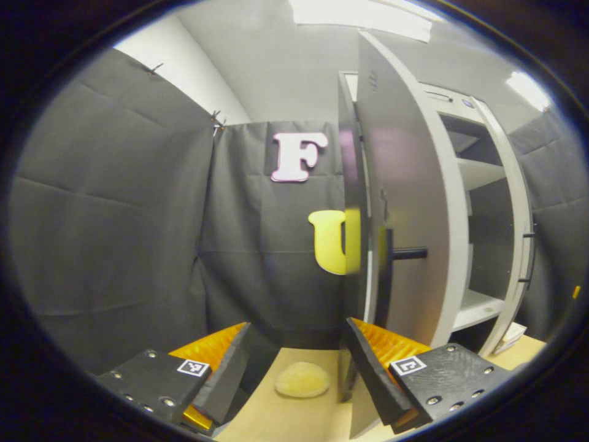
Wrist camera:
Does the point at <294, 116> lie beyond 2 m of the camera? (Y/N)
Y

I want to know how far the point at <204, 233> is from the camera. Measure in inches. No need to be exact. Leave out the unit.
35

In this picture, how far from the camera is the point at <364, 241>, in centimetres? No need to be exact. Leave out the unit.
33

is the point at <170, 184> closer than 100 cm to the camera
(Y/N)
Y

